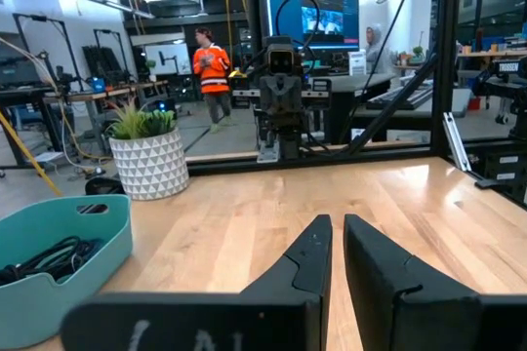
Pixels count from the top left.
lateral gap from the jaws to the teal bin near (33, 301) (centimetres; count left as positive): +25.5
remaining stroke from the gripper tips to the teal bin (centimetres): 12.9
